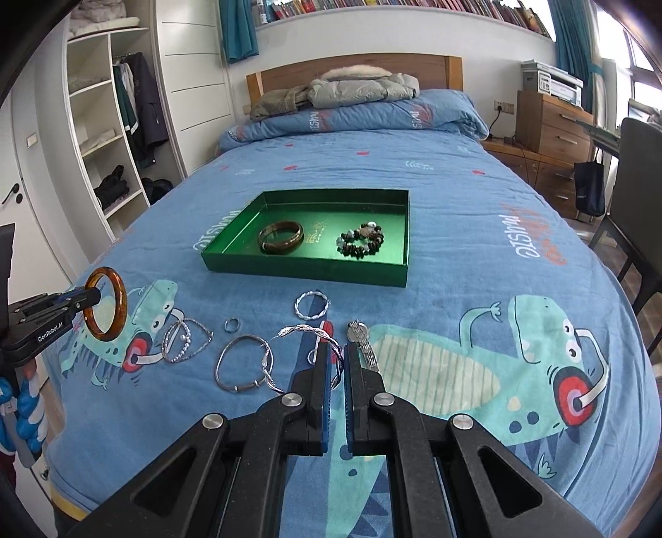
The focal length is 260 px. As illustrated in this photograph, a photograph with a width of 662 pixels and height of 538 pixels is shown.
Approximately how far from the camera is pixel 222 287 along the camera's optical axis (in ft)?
1.115

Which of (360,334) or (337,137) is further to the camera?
(337,137)

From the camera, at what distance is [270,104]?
117.4cm

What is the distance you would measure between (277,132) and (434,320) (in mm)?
1424

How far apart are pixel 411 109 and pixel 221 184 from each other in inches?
40.49

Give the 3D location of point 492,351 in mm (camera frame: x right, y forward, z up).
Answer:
(159, 219, -71)

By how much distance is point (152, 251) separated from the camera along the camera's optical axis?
0.469m

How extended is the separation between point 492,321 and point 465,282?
2.61 inches

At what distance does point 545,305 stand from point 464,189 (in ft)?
1.197

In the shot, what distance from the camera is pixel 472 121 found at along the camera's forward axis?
1033 millimetres

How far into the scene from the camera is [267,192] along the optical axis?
50.0cm

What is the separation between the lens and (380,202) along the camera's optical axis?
457 mm

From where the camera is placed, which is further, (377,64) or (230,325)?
(377,64)

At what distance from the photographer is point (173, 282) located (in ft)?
1.209

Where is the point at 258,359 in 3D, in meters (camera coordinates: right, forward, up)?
(-0.084, 0.253, -0.082)

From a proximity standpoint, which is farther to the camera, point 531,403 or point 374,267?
point 374,267

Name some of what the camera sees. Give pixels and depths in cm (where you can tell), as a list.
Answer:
- beaded stone bracelet (361, 241)
- small ring (232, 325)
- twisted silver bracelet (306, 328)
- thin silver bangle (242, 364)
- open green tray (306, 271): 32.1 cm
- dark brown bangle (281, 236)

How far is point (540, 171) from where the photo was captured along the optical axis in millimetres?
1144
